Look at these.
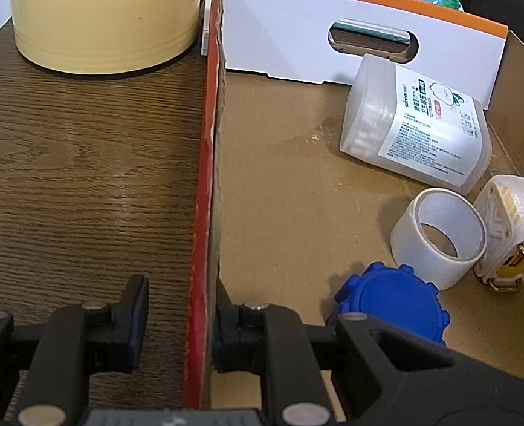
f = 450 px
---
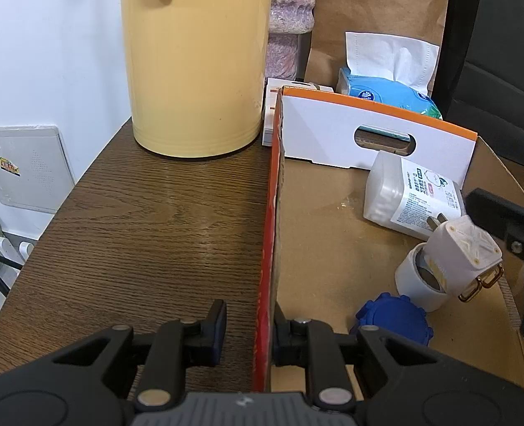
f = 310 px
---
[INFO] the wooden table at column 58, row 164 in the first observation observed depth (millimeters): 224
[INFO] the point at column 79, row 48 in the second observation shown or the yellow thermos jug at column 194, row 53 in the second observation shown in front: yellow thermos jug at column 194, row 53 in the second observation shown
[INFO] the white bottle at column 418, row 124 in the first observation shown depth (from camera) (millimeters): 228
